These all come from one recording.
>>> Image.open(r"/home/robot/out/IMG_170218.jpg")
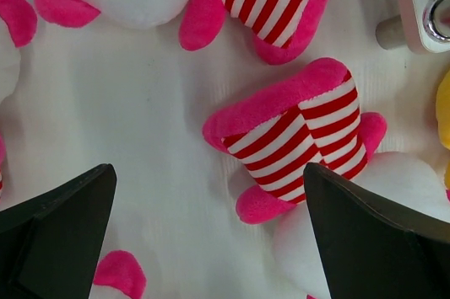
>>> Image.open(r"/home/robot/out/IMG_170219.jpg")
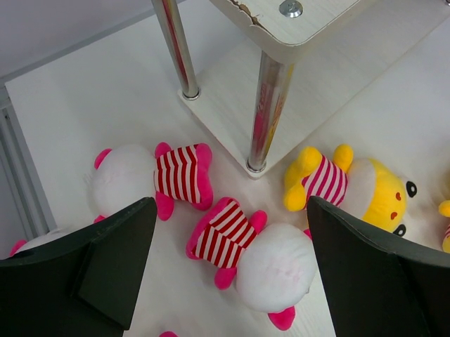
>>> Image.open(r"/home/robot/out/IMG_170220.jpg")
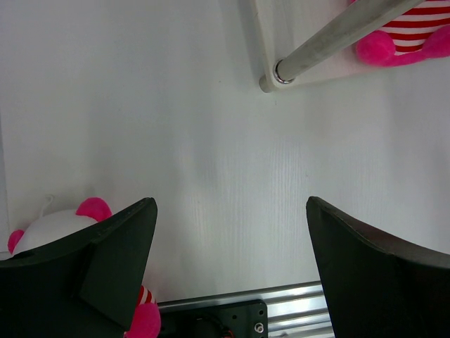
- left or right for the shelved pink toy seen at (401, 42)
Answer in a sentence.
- The side of the gripper that the shelved pink toy seen at (401, 42) is on is the right.
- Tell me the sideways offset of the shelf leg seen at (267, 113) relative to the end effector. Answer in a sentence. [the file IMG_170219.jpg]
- Compared with the fingertips, the shelf leg seen at (267, 113) sits off to the side by 3.1 cm to the right.
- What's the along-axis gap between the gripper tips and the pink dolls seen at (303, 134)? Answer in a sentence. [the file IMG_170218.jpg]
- For the fingertips to be even with the pink dolls seen at (303, 134), the arm must advance 4.3 cm.
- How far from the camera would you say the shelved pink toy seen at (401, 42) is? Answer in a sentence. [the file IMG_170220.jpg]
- The distance from the camera to the shelved pink toy seen at (401, 42) is 30.7 cm.
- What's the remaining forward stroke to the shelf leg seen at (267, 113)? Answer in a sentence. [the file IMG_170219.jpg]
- Depth-wise, along the approach, the shelf leg seen at (267, 113) lies in front of the fingers by 10.6 cm.
